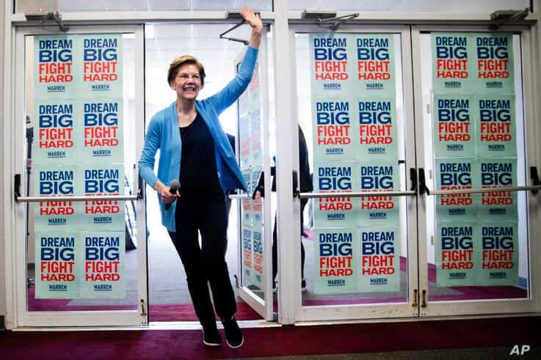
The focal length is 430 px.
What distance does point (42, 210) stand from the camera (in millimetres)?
3131

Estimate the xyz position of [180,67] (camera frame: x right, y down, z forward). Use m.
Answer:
(-0.55, -0.70, 2.65)

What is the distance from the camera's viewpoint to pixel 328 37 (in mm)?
3189

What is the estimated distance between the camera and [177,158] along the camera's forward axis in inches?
101

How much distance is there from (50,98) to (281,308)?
227cm

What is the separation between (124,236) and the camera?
313cm

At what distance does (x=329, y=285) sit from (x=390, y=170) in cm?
97

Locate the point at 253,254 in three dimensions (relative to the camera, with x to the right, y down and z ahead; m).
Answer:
(-0.14, 0.62, 3.56)

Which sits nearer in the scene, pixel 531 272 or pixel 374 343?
pixel 374 343

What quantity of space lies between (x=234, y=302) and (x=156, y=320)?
0.93 m

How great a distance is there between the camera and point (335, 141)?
3.19m

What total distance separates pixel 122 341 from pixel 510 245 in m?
2.90

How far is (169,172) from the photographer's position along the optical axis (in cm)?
260

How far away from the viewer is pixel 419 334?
2.81 meters

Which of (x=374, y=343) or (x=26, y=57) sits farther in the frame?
(x=26, y=57)

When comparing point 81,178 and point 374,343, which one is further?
point 81,178

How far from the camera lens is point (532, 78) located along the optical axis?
10.8ft

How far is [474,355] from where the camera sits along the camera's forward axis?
2414mm

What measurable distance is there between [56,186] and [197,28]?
412cm

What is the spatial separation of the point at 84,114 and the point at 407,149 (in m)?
2.39

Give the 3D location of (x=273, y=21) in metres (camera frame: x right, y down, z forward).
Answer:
(0.02, -1.15, 3.10)
